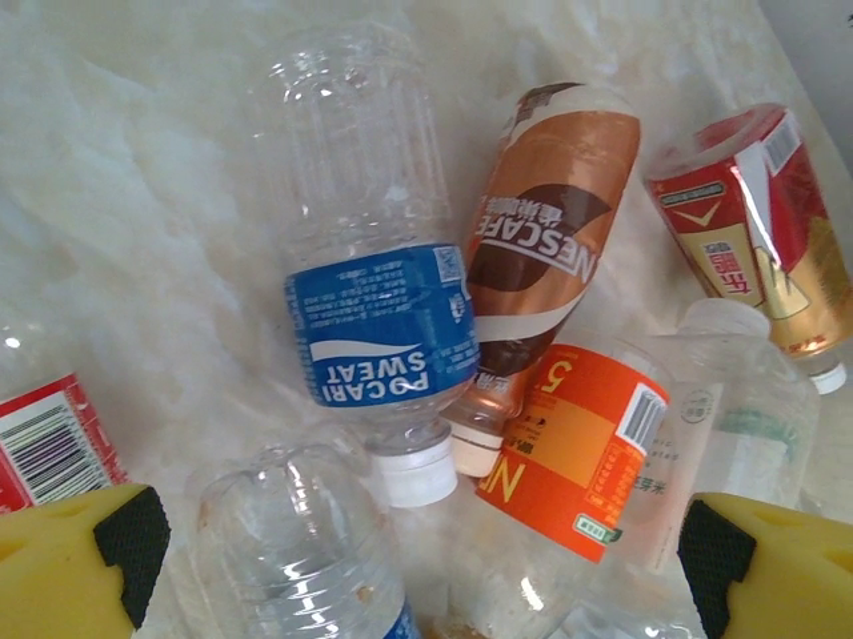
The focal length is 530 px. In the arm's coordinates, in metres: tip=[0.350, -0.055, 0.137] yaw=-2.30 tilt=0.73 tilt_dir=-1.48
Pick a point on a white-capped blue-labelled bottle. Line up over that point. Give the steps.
White-capped blue-labelled bottle: at (377, 293)
Where the gripper would land: (251, 427)
Offset right in the image ≈ 0.022 m
Offset up in the image ≈ 0.047 m
Image right, in the arm's axes = (cos(yaw), sin(yaw)) = (cos(-2.30), sin(-2.30)) = (-0.666, -0.746)
Image up, in the arm's axes = (-sin(yaw), cos(yaw)) = (0.746, -0.666)
Move = offset right × image right + offset up × image up = 0.022 × (-0.666, -0.746) + 0.047 × (0.746, -0.666) = (0.020, -0.048) m
Goal = tip + move = (0.350, -0.055) + (0.020, -0.048) = (0.370, -0.103) m
Distance to move = √(0.020² + (-0.048)²) = 0.052 m
Already lined up (within 0.02 m)? 0.052 ≥ 0.02, so no
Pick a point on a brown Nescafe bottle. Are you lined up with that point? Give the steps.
Brown Nescafe bottle: at (549, 205)
Where the gripper would land: (251, 427)
Offset right in the image ≈ 0.097 m
Offset up in the image ≈ 0.085 m
Image right, in the arm's axes = (cos(yaw), sin(yaw)) = (cos(-2.30), sin(-2.30)) = (-0.666, -0.746)
Image up, in the arm's axes = (-sin(yaw), cos(yaw)) = (0.746, -0.666)
Move = offset right × image right + offset up × image up = 0.097 × (-0.666, -0.746) + 0.085 × (0.746, -0.666) = (-0.001, -0.129) m
Goal = tip + move = (0.350, -0.055) + (-0.001, -0.129) = (0.349, -0.184) m
Distance to move = √((-0.001)² + (-0.129)²) = 0.129 m
Lined up (within 0.02 m)? 0.129 ≥ 0.02, so no
